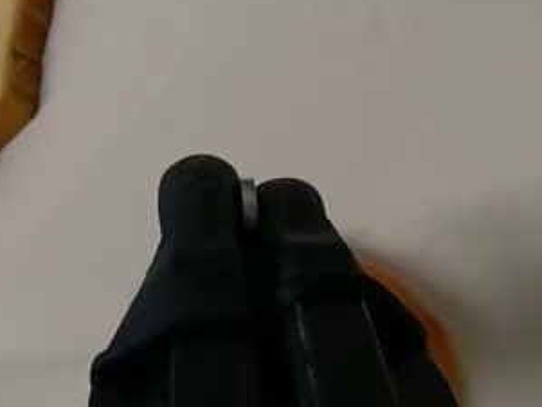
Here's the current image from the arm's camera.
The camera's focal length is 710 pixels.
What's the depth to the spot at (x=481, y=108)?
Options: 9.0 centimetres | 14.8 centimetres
14.8 centimetres

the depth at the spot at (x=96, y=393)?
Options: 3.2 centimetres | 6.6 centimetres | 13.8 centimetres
6.6 centimetres

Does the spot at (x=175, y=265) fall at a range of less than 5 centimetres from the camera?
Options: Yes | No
No

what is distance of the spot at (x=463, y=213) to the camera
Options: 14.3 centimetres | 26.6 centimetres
14.3 centimetres

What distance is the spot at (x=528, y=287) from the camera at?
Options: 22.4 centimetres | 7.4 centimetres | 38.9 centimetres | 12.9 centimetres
12.9 centimetres

